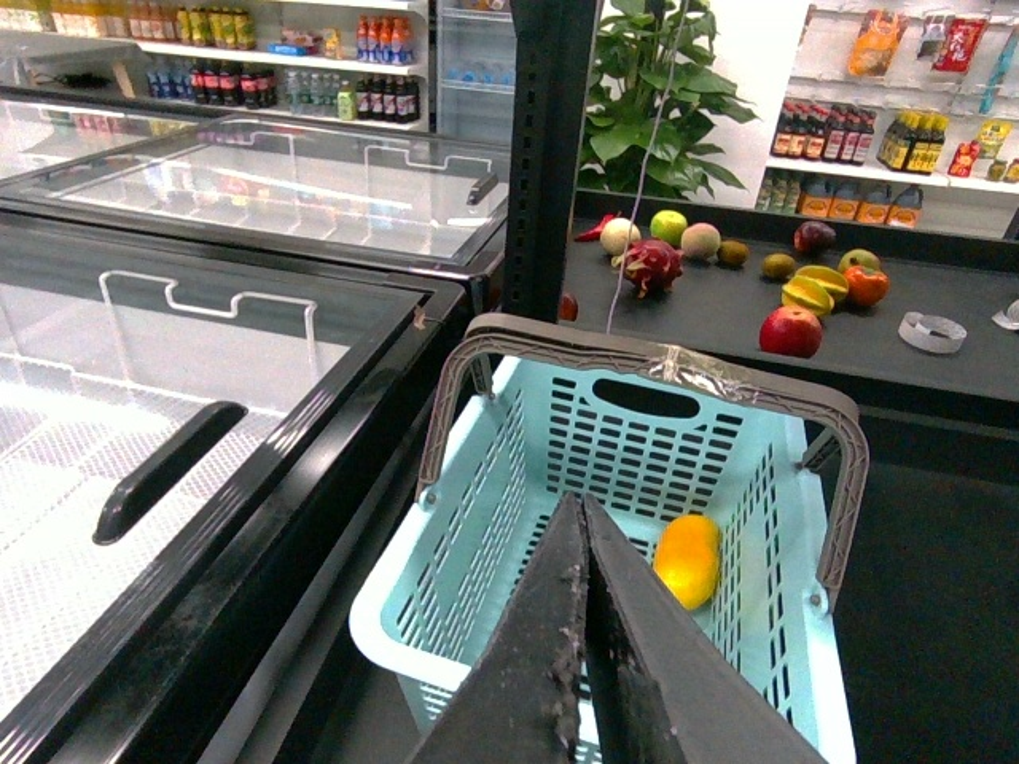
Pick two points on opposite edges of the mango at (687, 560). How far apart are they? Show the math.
Real span ≈ 6.3 cm
Endpoints: (654, 557), (720, 564)
Span in pixels = sqrt((720 - 654)^2 + (564 - 557)^2) = 66 px
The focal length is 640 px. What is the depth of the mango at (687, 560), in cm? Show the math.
Distance from the camera = focal length * real span / span in pixels = 640 * 6.3 / 66 = 61.1 cm
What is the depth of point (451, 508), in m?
0.48
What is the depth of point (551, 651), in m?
0.07
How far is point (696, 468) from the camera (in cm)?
65.5
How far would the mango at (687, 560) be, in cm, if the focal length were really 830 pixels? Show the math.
Distance from the camera = focal length * real span / span in pixels = 830 * 6.3 / 66 = 79.2 cm
